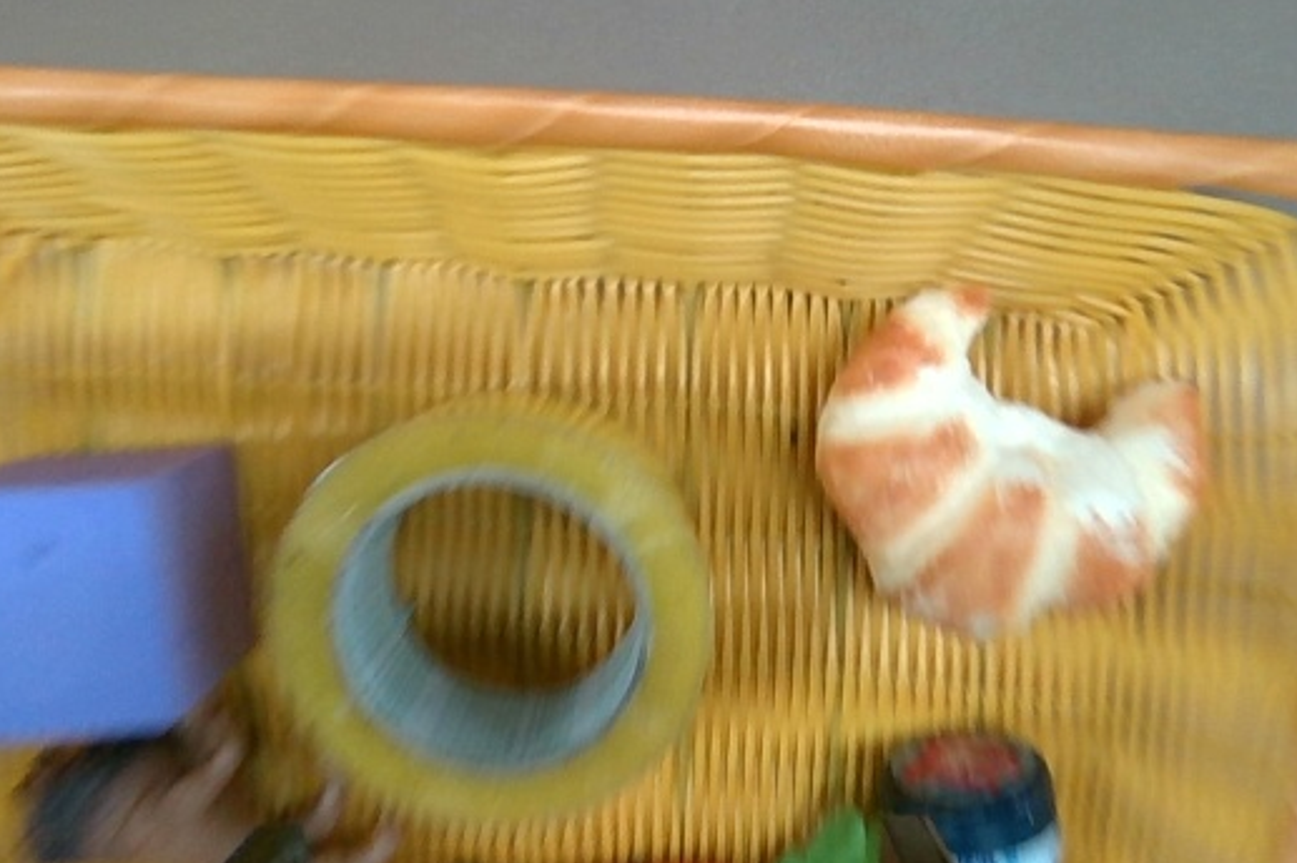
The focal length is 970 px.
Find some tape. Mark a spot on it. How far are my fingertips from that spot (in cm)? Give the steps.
Where the fingertips would meet: at (596, 834), depth ≈ 16.4 cm
Tape: at (430, 741), depth ≈ 26.0 cm
Ahead = object depth − fingertip depth = 26.0 − 16.4 = 9.6 cm
Right of the fingertips ≈ -5.1 cm
Down from the fingertips ≈ 1.0 cm
Total distance = √(ahead² + right² + down²) = √(9.6² + (-5.1)² + 1.0²) = 10.9 cm
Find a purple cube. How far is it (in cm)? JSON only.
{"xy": [71, 588], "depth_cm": 22.7}
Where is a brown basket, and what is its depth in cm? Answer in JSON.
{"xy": [106, 262], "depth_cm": 26.8}
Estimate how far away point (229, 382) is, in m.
0.276
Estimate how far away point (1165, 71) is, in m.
0.268
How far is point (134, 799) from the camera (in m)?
0.272
